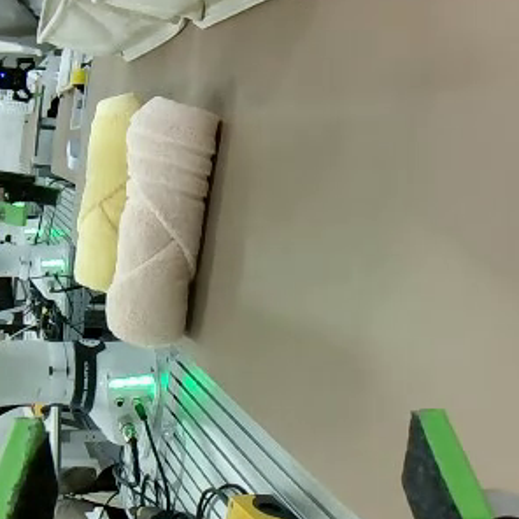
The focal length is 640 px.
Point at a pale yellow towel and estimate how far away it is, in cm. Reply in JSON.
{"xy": [107, 167], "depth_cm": 69.0}
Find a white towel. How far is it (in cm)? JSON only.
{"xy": [170, 141], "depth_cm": 52.7}
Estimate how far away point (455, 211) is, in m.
0.287
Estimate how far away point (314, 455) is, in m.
0.380
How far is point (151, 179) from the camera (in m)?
0.534
